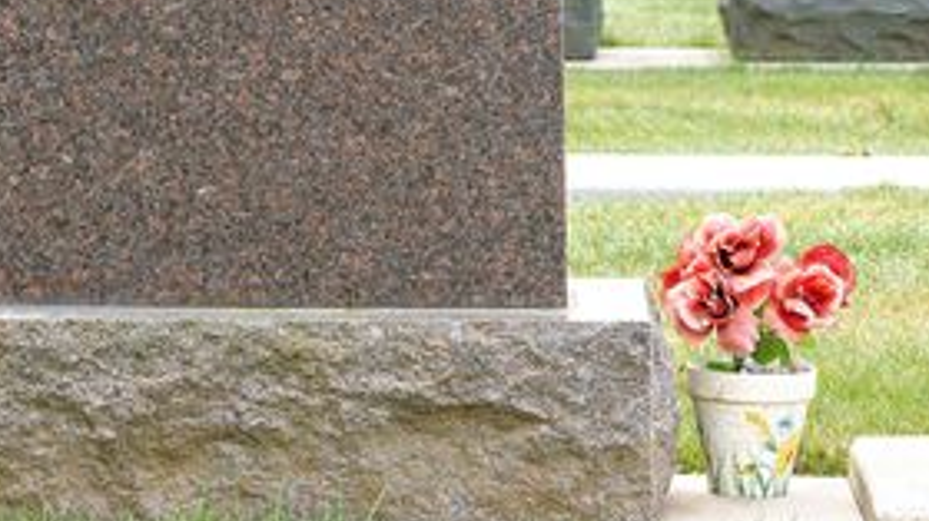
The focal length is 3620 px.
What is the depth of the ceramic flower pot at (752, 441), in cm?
675.8
